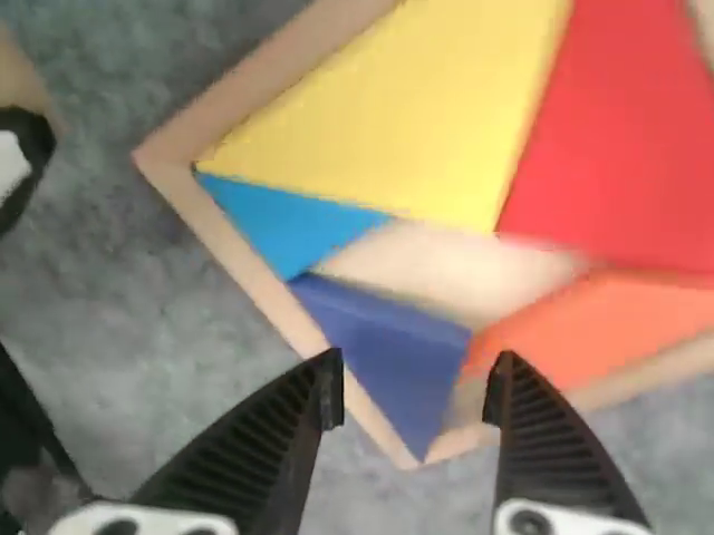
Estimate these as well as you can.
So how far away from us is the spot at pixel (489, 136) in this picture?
4.5 inches.
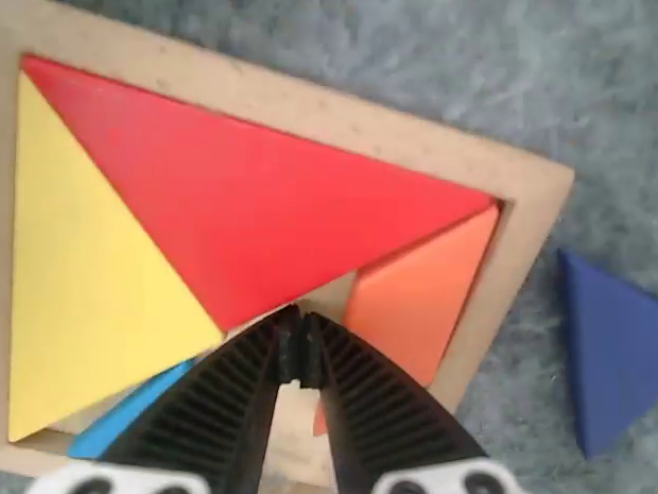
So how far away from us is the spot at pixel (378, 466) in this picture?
3.2 inches.
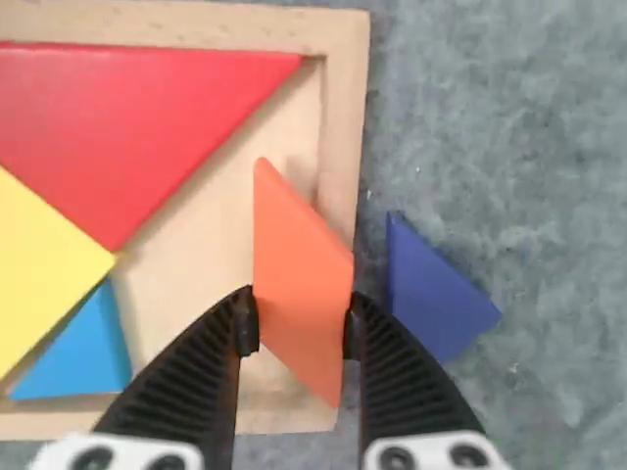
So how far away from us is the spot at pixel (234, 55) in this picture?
4.4 inches.
